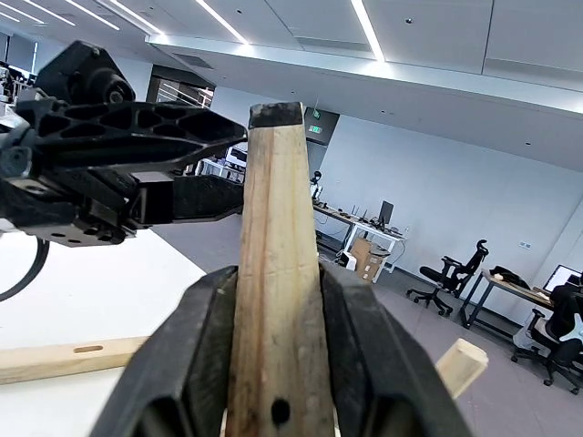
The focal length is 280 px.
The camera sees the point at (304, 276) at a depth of 8.5 centimetres.
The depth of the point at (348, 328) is 6.5 centimetres.
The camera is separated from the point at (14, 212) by 14.1 centimetres.
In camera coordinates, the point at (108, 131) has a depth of 9.9 centimetres.
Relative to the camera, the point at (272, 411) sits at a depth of 7.0 centimetres.
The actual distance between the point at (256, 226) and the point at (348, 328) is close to 4.5 centimetres.
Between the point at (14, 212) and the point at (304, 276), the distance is 15.8 centimetres.
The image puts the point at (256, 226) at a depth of 9.3 centimetres.
